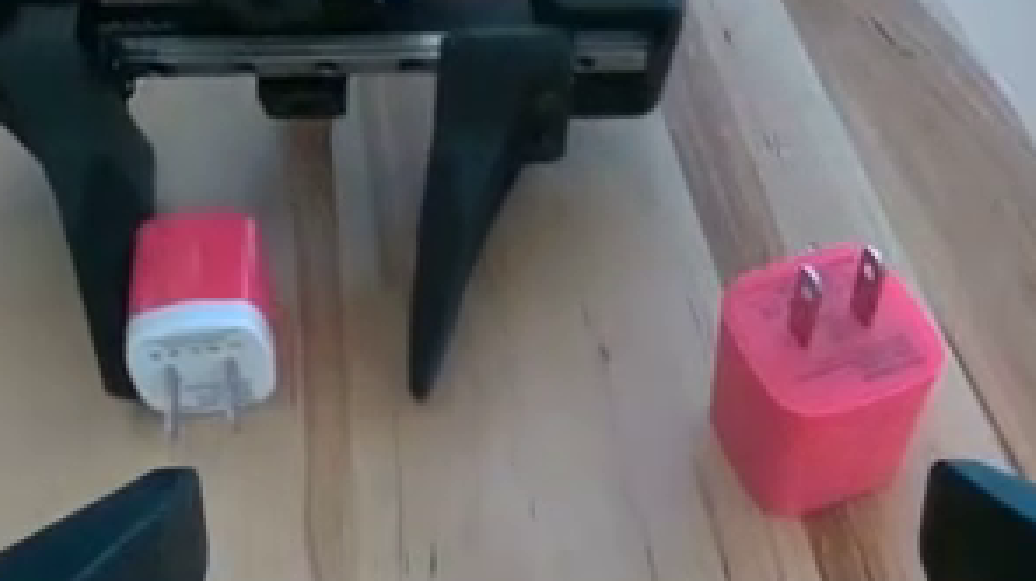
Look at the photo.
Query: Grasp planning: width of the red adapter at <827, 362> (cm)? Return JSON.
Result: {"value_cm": 4.6}
